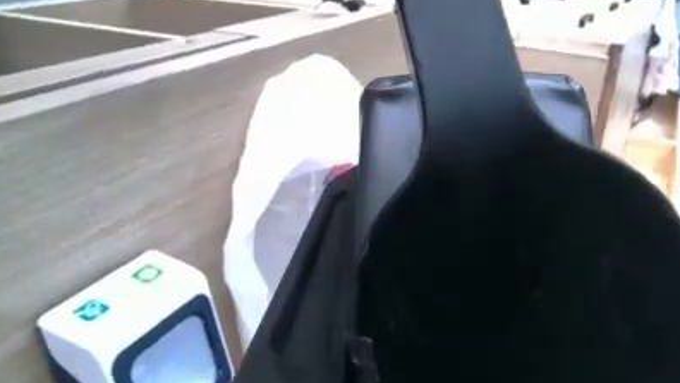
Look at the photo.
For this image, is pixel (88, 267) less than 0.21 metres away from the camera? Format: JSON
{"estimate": false}

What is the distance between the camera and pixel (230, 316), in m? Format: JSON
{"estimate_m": 0.532}

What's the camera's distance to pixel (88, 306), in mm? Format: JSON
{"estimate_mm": 370}

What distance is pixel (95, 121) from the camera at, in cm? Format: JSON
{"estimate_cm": 37.1}

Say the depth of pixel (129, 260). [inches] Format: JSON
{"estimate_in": 16.5}

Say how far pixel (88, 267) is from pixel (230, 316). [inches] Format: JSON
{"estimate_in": 6.7}

